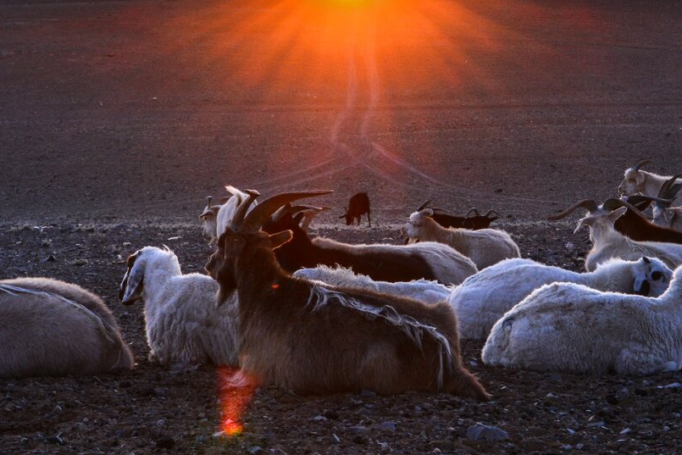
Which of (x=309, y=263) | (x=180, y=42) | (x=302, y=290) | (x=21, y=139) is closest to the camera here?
(x=302, y=290)

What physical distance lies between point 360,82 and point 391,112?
9.18 metres

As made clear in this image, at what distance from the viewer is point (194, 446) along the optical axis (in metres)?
6.62

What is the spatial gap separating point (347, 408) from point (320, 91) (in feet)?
145

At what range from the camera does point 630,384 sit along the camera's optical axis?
8188 millimetres

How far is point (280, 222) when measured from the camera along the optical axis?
11.7 m

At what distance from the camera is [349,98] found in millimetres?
48520

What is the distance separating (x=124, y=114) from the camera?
4396 cm

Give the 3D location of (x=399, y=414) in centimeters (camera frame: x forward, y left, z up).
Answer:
(717, -38, -122)

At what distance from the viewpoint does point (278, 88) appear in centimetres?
5118

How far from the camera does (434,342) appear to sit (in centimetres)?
768

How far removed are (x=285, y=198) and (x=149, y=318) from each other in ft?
5.95

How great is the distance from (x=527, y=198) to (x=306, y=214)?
14.1 metres

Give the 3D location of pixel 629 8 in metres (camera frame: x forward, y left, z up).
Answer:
(77.49, -20.37, 15.48)

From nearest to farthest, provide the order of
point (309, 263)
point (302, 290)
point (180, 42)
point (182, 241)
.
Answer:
point (302, 290) < point (309, 263) < point (182, 241) < point (180, 42)

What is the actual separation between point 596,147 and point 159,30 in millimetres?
42333

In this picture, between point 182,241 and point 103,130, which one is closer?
point 182,241

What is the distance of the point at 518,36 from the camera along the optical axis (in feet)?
222

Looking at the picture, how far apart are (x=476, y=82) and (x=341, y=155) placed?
20.3m

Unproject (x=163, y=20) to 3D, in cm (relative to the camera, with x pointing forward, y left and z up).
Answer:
(7588, 1247, 1456)

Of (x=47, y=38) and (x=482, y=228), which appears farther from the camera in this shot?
(x=47, y=38)

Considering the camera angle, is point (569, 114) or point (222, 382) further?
point (569, 114)

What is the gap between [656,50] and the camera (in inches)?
2436
